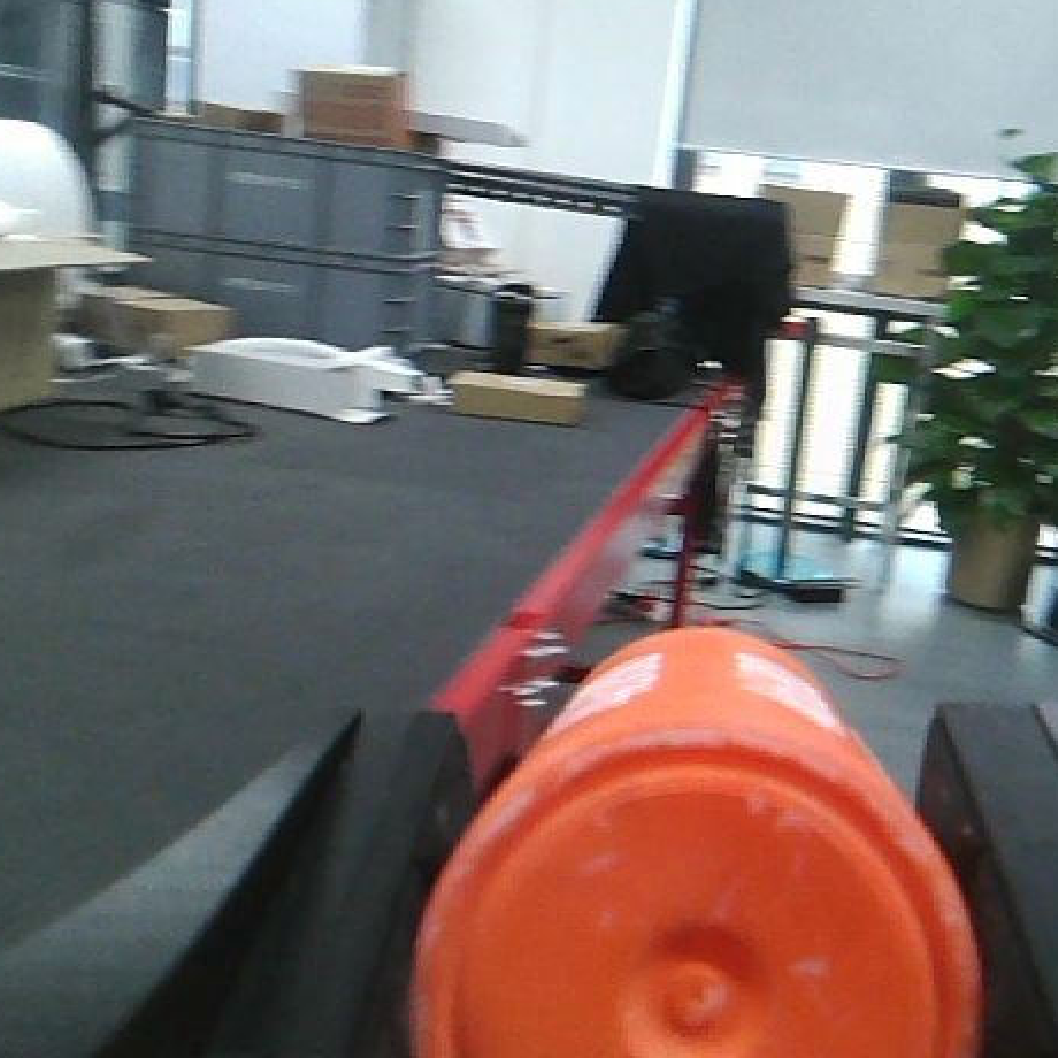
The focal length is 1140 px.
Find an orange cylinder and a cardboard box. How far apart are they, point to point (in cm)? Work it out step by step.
Orange cylinder: pixel (700, 875), depth ≈ 8.8 cm
Cardboard box: pixel (481, 392), depth ≈ 145.8 cm
Difference in the image plane ≈ 28.1 cm
Depth difference = 145.8 − 8.8 = 137.0 cm
Total distance = √(difference in the image plane² + depth difference²) = √(28.1² + 137.0²) = 139.9 cm
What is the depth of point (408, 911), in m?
0.090
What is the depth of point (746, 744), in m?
0.090
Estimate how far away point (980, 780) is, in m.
0.098
